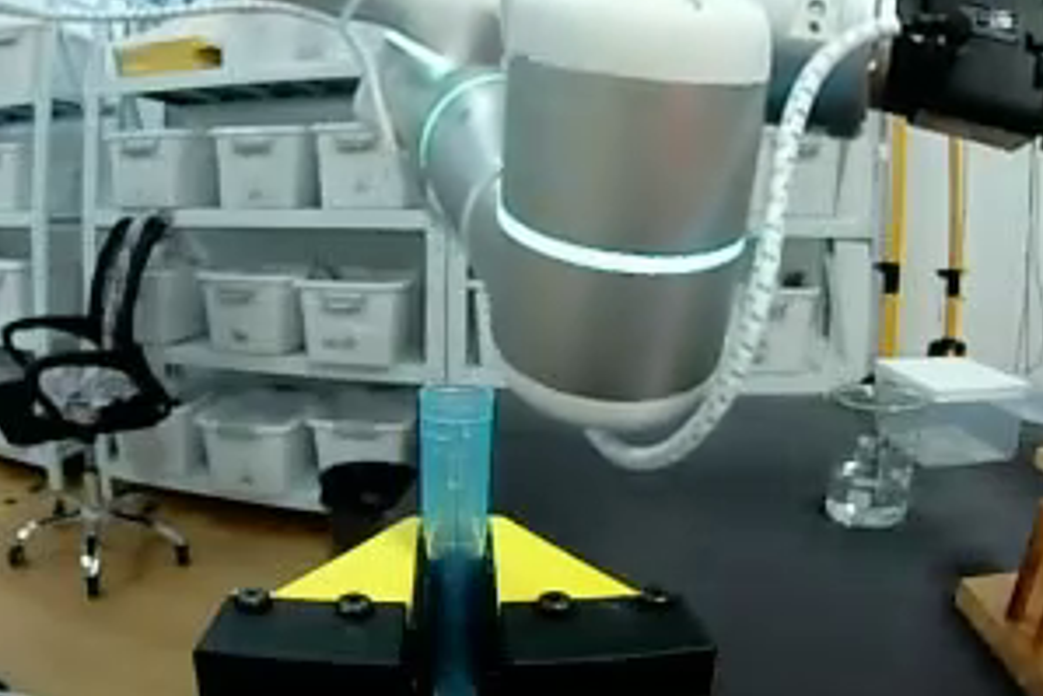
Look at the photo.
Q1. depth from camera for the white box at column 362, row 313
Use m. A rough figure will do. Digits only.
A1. 1.9

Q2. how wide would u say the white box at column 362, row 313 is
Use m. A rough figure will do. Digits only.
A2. 0.3

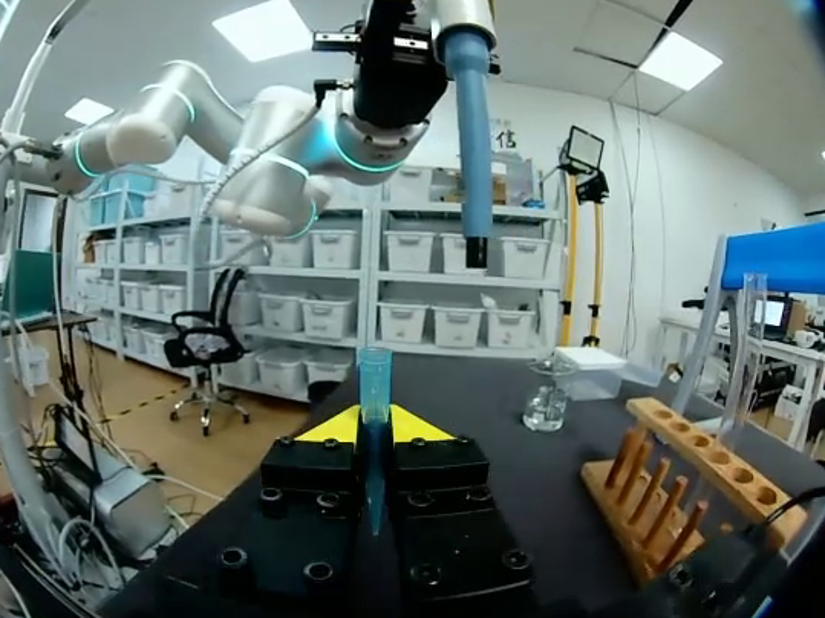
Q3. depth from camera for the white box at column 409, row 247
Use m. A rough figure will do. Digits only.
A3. 1.9

